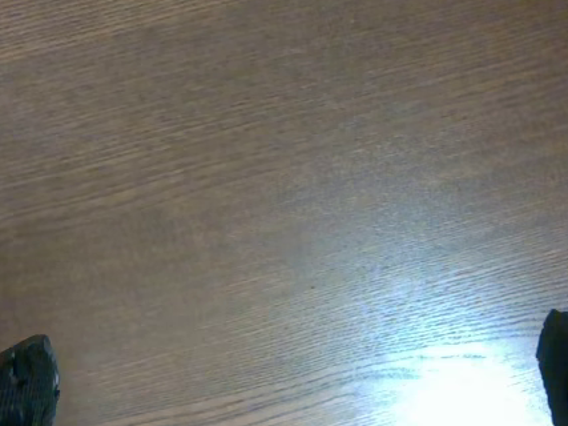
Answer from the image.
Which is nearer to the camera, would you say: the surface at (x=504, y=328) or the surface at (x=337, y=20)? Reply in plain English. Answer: The surface at (x=337, y=20) is closer.
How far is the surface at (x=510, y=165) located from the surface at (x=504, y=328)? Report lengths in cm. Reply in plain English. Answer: My estimate is 11.6cm.
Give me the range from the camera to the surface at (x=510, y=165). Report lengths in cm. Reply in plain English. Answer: I'd estimate 29.4cm.
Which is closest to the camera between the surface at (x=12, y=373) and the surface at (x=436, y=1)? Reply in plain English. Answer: the surface at (x=12, y=373)
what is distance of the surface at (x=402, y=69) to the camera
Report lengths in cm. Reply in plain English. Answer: 27.4cm or so.
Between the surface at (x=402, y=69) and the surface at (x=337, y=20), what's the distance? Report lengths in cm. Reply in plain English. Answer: Estimated: 5.1cm.
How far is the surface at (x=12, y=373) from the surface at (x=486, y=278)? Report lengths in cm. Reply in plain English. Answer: Roughly 29.8cm.
